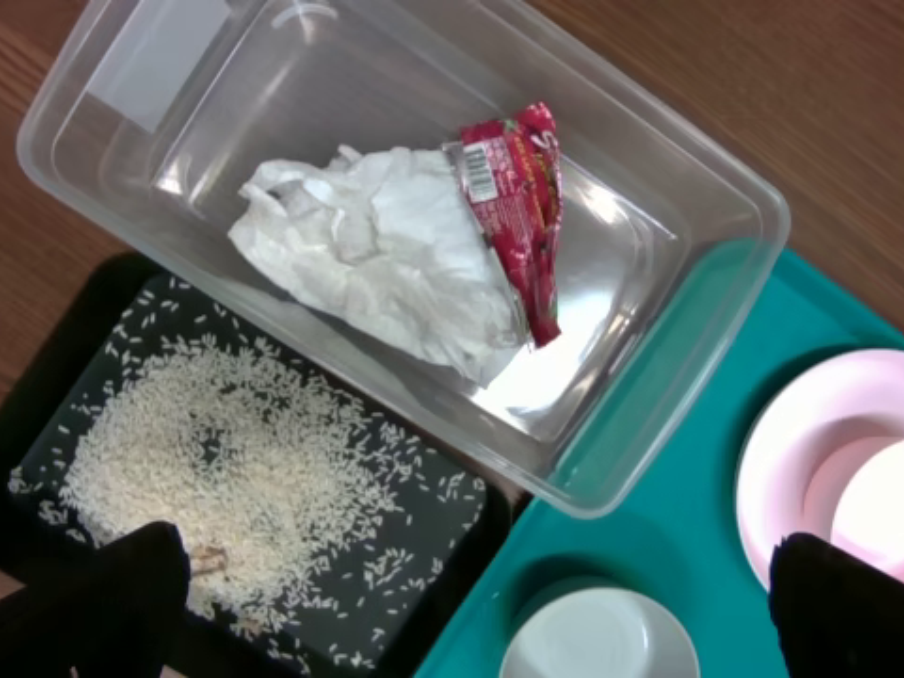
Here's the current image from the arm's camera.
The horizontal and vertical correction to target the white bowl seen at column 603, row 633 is 7.8 centimetres to the right and 27.3 centimetres down.
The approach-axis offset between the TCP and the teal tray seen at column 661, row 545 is 23.1 centimetres.
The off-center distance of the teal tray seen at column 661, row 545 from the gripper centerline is 11.7 centimetres to the right.
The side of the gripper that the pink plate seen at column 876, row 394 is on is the right.
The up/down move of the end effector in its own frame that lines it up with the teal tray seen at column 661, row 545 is 22.5 centimetres down.
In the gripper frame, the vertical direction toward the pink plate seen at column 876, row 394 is down.
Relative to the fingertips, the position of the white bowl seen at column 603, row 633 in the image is lower.
